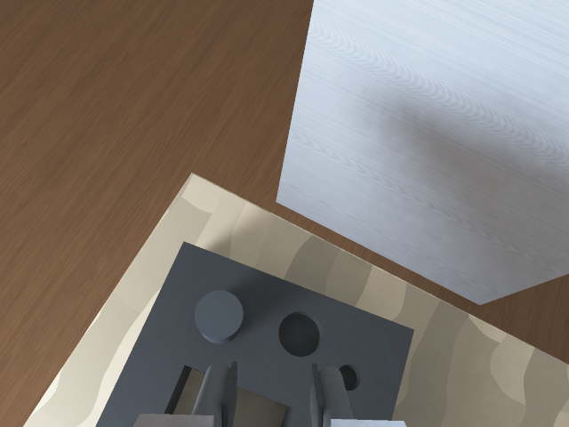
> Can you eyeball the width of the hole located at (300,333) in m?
0.037 m.
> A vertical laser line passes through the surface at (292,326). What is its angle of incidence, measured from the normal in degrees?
0 degrees.
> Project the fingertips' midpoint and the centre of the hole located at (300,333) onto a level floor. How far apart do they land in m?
0.057 m.
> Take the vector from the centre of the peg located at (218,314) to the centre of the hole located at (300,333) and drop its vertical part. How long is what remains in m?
0.068 m.
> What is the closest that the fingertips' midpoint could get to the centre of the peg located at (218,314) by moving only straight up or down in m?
0.059 m.
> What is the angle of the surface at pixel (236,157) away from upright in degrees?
90 degrees.
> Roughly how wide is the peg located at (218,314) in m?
0.037 m.
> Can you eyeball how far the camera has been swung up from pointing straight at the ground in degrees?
21 degrees.
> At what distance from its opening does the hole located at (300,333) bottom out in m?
0.015 m.
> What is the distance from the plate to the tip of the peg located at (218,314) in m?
0.037 m.
